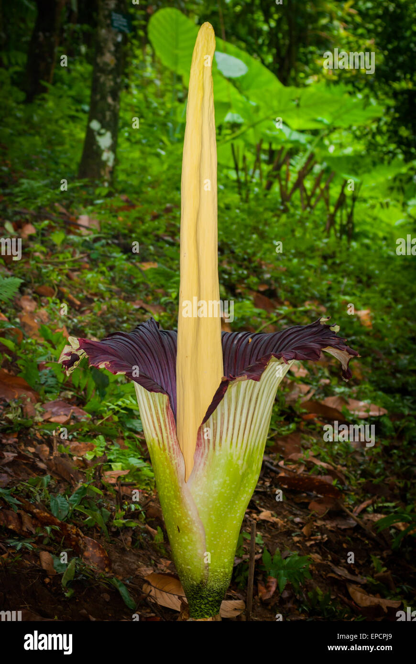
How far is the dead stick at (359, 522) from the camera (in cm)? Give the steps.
Edges: (338, 503), (385, 547)
Actual size ≈ 28.3 cm
Size in the image = √((385 − 338)² + (547 − 503)²) = 64 px
Focal length ≈ 550 px
Depth = focal length × actual size ÷ size in the image = 550 × 28.3 ÷ 64 = 243.2 cm
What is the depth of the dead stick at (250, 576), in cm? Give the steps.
Edges: (253, 521), (247, 621)
Actual size ≈ 30.1 cm
Size in the image = √((253 − 247)² + (621 − 521)²) = 100 px
Depth = focal length × actual size ÷ size in the image = 550 × 30.1 ÷ 100 = 165.6 cm
